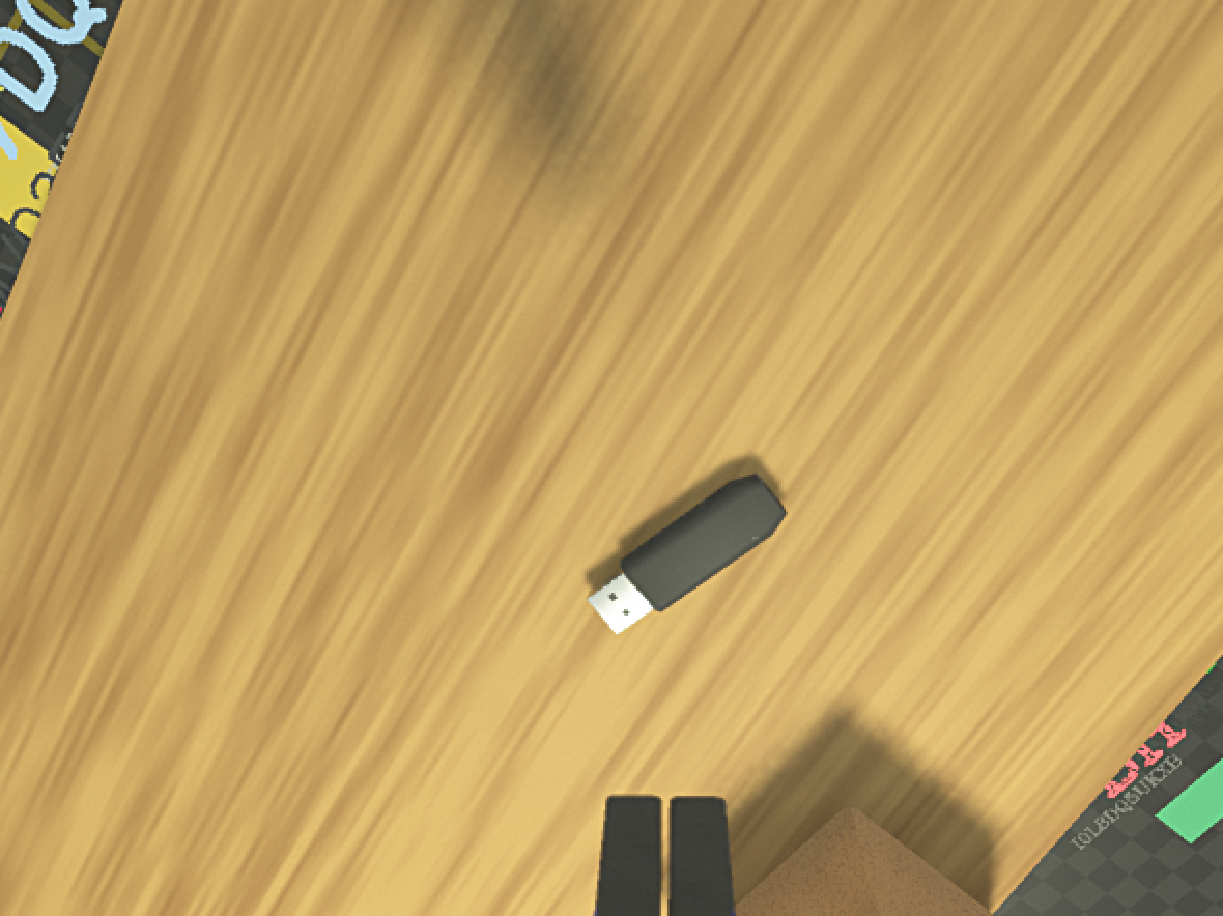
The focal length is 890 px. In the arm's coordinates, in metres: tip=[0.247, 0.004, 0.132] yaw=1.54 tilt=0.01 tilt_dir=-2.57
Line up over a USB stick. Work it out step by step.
USB stick: pixel (689, 552)
Going straight down, the gripper lands at: (671, 556)
Error right in the picture ≈ 0.004 m
Error up in the picture ≈ 0.001 m
Picture right, in the arm's axes = (cos(yaw), sin(yaw)) = (cos(1.54), sin(1.54)) = (0.031, 1.000)
Picture up, in the arm's axes = (-sin(yaw), cos(yaw)) = (-1.000, 0.031)
Move = error right × picture right + error up × picture up = 0.004 × (0.031, 1.000) + 0.001 × (-1.000, 0.031) = (-0.001, 0.004) m
Goal = tip + move = (0.247, 0.004) + (-0.001, 0.004) = (0.246, 0.008) m
Length of the move = √((-0.001)² + 0.004²) = 0.004 m
Lined up to begin with (within 0.02 m)? 0.004 < 0.02, so yes
